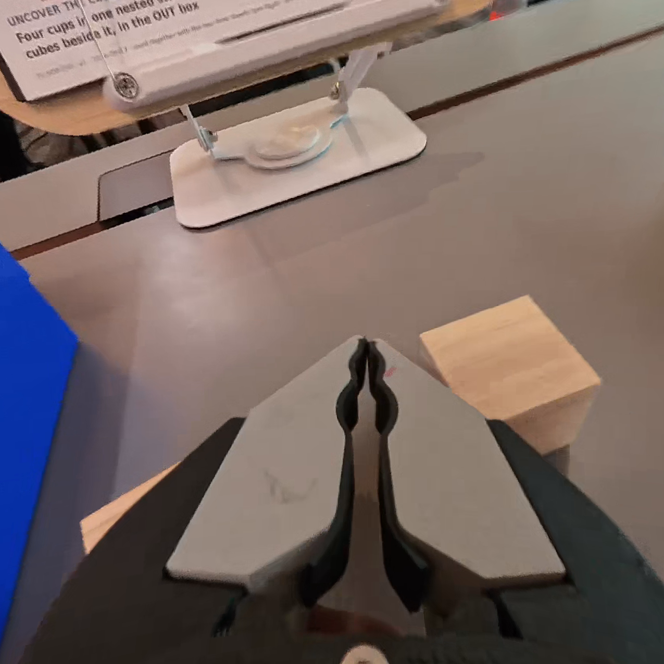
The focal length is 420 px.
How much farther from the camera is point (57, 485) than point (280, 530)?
16.1cm.

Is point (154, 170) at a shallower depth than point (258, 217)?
No.

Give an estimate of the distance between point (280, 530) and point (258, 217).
32.1cm.

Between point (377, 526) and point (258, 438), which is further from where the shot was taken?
Point (377, 526).

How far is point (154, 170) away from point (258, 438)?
44.2cm.

